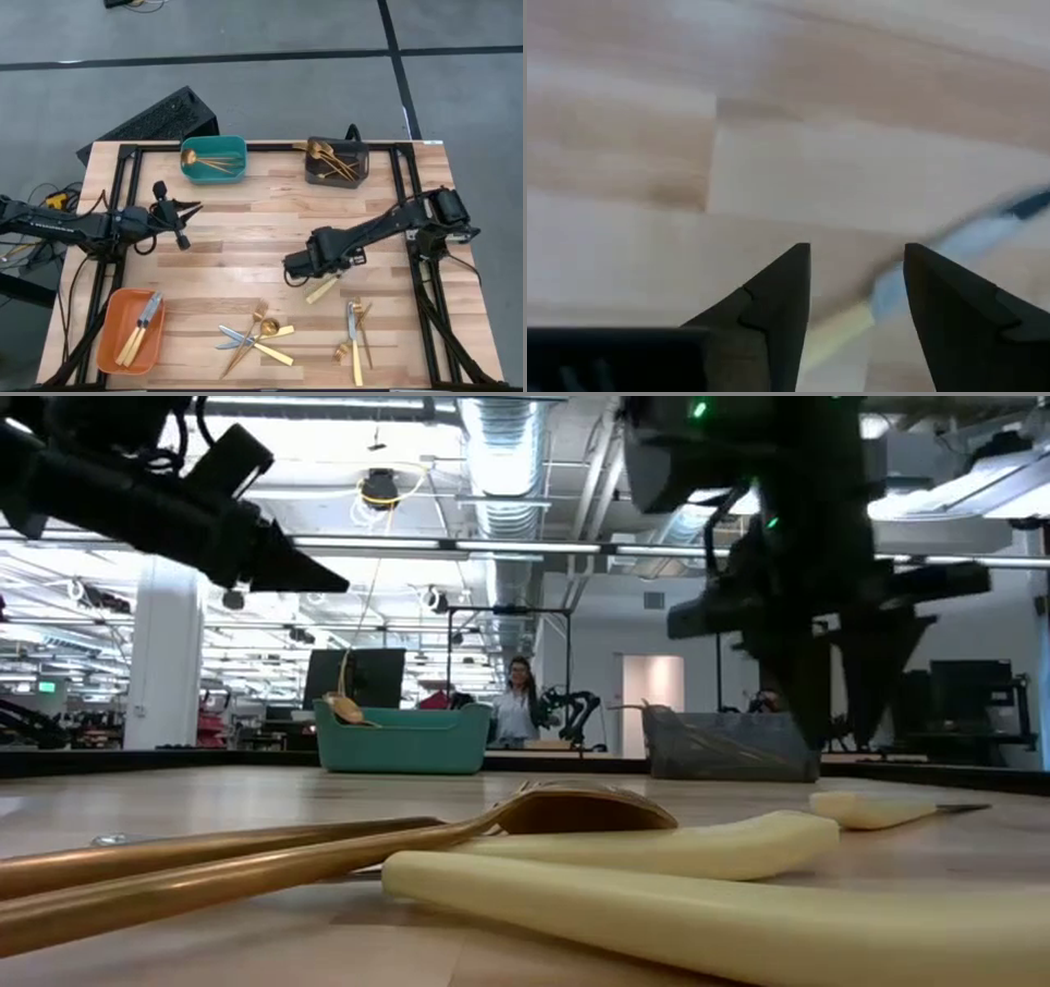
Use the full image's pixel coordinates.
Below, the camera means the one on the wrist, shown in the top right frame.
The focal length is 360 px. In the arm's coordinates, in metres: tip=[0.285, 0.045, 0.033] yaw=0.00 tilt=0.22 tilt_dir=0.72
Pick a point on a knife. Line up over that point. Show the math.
Knife: pixel (964, 235)
Going straight down, the gripper lands at: (836, 221)
Offset right in the picture ≈ 0.060 m
Offset up in the picture ≈ -0.010 m
Picture right, in the arm's axes = (cos(yaw), sin(yaw)) = (cos(0.00), sin(0.00)) = (1.000, 0.000)
Picture up, in the arm's axes = (-sin(yaw), cos(yaw)) = (0.000, 1.000)
Move = offset right × picture right + offset up × picture up = 0.060 × (1.000, 0.000) + (-0.010) × (0.000, 1.000) = (0.060, -0.010) m
Target = tip + move = (0.285, 0.045) + (0.060, -0.010) = (0.345, 0.035) m
Length of the move = √(0.060² + (-0.010)²) = 0.061 m
Lined up before moving (within 0.02 m)? 0.061 ≥ 0.02, so no
